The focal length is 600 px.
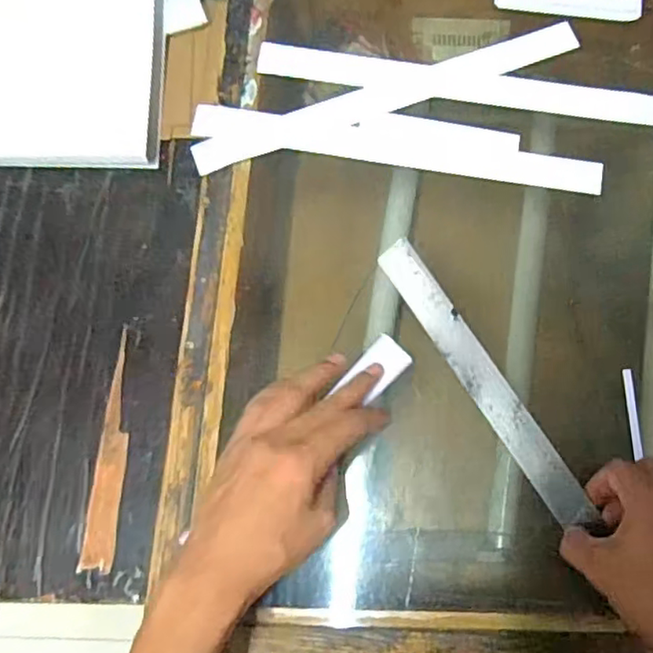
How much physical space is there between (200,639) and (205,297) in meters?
0.24

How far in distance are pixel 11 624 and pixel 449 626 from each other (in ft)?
4.30

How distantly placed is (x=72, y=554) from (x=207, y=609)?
1.016ft

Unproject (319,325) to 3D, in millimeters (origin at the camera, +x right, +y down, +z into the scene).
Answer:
(0, 0, 598)

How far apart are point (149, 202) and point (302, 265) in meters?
0.19

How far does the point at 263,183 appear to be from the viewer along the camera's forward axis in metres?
0.62

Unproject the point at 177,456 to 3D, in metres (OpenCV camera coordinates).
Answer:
(-0.099, 0.094, 0.453)

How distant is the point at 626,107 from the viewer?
474 mm

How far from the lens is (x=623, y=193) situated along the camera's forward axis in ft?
1.85

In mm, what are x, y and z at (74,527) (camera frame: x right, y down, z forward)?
(-223, 189, 607)

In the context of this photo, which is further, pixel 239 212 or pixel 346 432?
pixel 239 212

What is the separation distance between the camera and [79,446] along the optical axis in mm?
627

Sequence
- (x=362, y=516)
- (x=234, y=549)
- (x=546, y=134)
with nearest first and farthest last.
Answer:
(x=234, y=549)
(x=362, y=516)
(x=546, y=134)

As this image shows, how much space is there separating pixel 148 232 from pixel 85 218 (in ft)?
0.22

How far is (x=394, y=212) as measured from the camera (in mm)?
573

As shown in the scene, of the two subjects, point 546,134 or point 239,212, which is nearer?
point 239,212

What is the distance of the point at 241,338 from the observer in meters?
0.59

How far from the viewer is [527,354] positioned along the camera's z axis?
51.7cm

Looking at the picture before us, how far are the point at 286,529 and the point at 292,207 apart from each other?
1.160 ft

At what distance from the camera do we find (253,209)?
24.54 inches

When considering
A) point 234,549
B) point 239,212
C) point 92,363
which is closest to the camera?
point 234,549

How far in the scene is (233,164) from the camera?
507 millimetres

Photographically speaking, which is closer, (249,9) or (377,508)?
(377,508)
